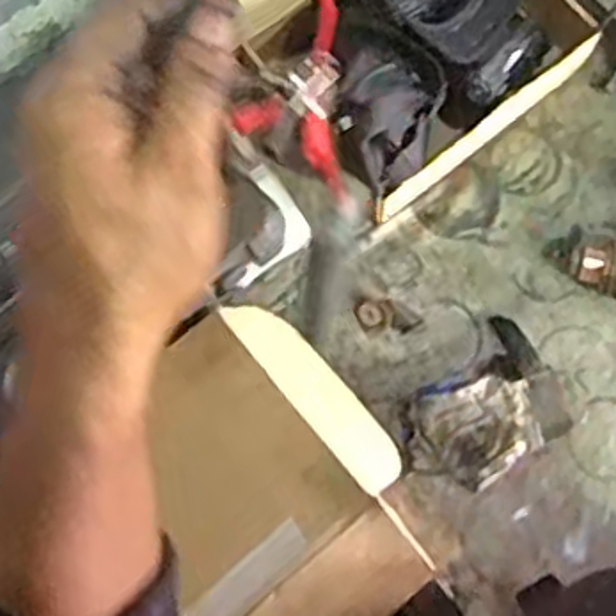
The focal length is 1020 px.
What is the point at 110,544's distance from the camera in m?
0.36

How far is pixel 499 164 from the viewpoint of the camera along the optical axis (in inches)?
37.27

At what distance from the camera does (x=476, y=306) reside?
0.92 m

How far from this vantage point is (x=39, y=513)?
13.58 inches

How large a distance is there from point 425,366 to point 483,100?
241 mm

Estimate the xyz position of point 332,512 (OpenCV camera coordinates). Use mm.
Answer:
(19, 143, 768)

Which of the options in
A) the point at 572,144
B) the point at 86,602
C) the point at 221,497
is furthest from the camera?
the point at 572,144

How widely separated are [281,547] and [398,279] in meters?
0.27

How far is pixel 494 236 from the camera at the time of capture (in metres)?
0.93

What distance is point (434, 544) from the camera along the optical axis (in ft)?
2.87

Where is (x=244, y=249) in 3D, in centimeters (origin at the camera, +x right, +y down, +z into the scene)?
(-5.2, -5.0, 85.5)

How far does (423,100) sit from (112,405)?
50.1 cm

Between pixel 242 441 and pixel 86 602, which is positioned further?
pixel 242 441

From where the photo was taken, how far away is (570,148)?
37.54 inches

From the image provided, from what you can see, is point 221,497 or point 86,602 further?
point 221,497

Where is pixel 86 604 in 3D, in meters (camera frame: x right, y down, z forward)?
(-0.070, 0.092, 0.349)

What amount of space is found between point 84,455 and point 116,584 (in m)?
0.05

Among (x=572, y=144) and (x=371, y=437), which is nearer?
(x=371, y=437)

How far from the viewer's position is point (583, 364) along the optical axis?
903 millimetres

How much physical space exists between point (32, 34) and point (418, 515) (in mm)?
544

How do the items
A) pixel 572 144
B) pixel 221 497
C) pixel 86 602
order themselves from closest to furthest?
pixel 86 602 → pixel 221 497 → pixel 572 144

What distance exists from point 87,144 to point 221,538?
51.0cm

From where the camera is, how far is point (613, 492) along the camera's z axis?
879 millimetres
